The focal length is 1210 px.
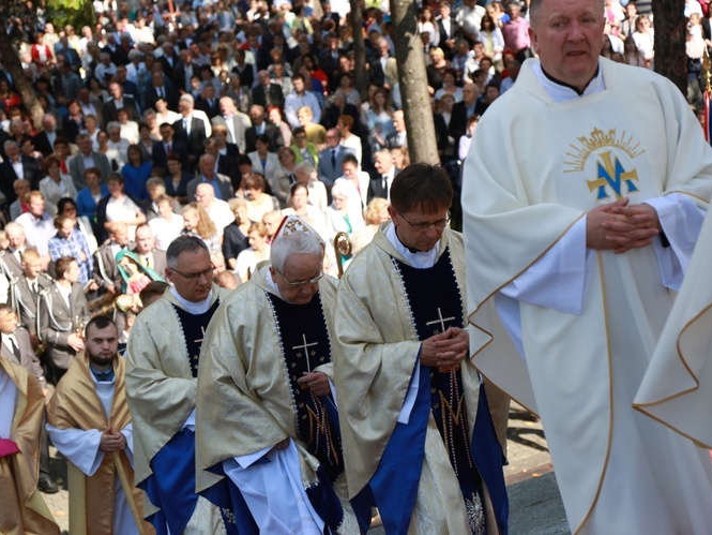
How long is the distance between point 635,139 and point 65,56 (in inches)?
753

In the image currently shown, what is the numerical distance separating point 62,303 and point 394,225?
5937mm

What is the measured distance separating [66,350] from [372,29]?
11.0m

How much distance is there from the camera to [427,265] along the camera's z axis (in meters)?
5.56

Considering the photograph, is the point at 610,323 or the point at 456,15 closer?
the point at 610,323

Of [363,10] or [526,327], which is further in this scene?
[363,10]

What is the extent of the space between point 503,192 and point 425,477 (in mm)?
1600

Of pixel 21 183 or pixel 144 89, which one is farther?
pixel 144 89

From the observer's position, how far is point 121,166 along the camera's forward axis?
51.2ft

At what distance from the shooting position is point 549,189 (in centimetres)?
429

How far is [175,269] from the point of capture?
6.67 meters

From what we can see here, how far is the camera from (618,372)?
421cm

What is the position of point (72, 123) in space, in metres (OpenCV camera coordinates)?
(-4.19, -2.12, 17.87)

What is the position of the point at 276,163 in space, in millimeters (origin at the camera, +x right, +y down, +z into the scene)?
(-961, -1260, 14699)

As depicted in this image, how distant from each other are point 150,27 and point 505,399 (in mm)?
20318

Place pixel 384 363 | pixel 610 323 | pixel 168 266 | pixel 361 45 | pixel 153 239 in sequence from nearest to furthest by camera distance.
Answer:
pixel 610 323 < pixel 384 363 < pixel 168 266 < pixel 153 239 < pixel 361 45

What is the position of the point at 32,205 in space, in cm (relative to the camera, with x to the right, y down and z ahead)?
(-340, -65, 1273)

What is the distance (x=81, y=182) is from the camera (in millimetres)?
15181

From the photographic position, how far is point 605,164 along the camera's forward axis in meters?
4.25

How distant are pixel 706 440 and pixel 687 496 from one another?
51 centimetres

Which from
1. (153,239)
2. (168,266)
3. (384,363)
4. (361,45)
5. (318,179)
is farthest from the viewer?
(361,45)

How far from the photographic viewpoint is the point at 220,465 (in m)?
5.90

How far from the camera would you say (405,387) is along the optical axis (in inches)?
211
